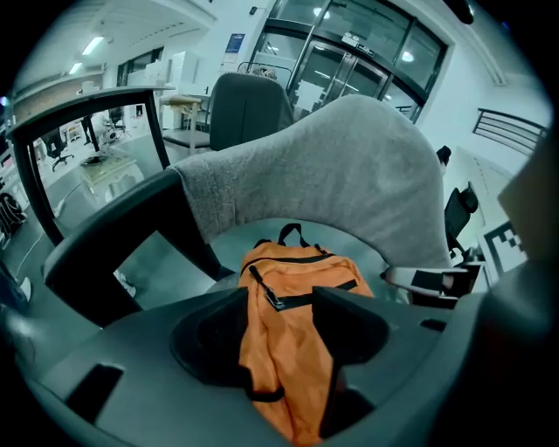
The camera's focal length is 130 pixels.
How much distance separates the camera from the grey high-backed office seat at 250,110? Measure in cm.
46.3 centimetres
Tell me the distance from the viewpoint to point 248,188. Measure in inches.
6.2 inches
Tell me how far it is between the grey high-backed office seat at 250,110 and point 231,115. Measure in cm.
9.3 centimetres
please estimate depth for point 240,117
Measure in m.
0.490 metres
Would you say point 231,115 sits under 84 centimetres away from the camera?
Yes
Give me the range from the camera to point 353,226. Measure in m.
0.265 metres
